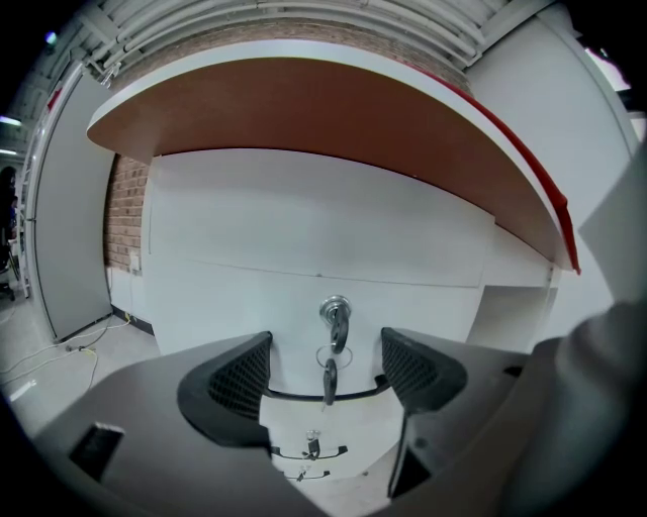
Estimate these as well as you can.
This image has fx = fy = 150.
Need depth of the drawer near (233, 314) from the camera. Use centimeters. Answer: about 9.5 cm
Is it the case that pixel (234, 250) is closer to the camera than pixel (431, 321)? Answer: yes
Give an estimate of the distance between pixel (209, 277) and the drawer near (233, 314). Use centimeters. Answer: about 3.1 cm
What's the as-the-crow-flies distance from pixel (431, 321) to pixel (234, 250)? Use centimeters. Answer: about 16.6 cm
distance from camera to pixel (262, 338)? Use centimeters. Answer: about 7.6 cm
